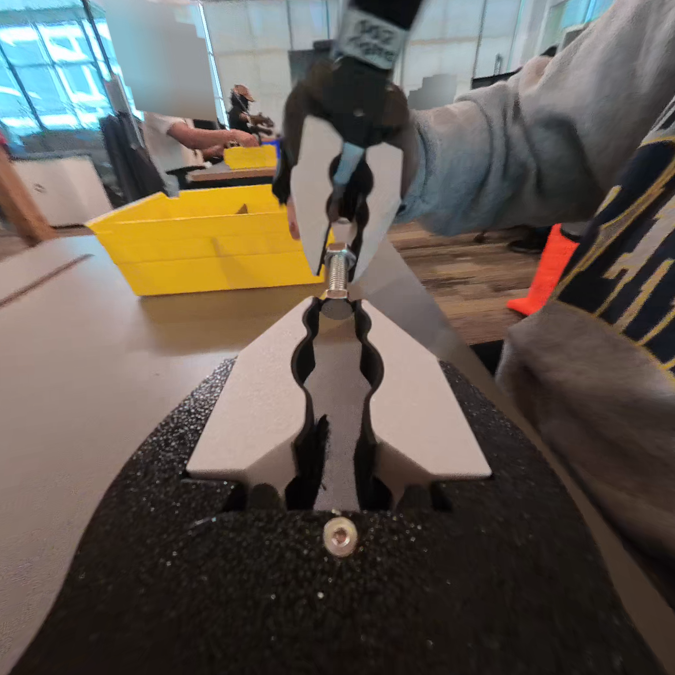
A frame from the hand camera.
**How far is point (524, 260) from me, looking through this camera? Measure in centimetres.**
209.6 centimetres

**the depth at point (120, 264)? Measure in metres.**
0.376 metres

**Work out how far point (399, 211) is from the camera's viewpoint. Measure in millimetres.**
300 millimetres

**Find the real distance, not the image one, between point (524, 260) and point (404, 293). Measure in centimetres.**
218.0 centimetres

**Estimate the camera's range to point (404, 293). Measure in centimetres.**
37.9 centimetres

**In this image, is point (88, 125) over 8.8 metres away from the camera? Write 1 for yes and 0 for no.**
0

